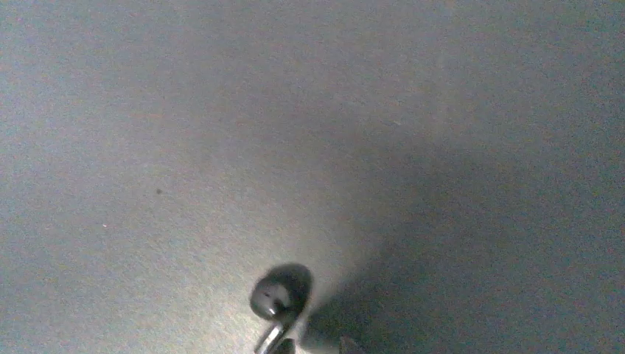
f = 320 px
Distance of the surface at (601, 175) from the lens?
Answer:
About 9.6 cm.
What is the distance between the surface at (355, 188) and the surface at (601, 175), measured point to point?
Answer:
Just about 7.4 cm.
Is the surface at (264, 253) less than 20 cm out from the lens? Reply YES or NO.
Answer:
YES.
